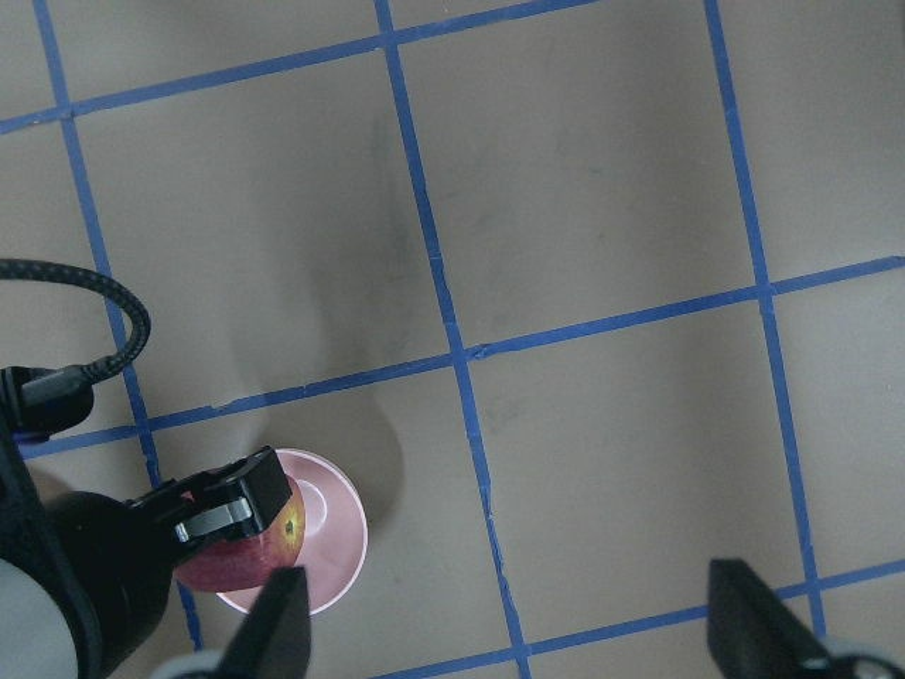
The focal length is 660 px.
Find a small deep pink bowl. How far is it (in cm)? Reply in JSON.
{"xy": [334, 545], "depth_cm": 49.2}
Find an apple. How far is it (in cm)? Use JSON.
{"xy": [284, 534], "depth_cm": 37.3}
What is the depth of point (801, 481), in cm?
50.6
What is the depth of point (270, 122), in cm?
47.5
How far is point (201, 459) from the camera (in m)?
0.50
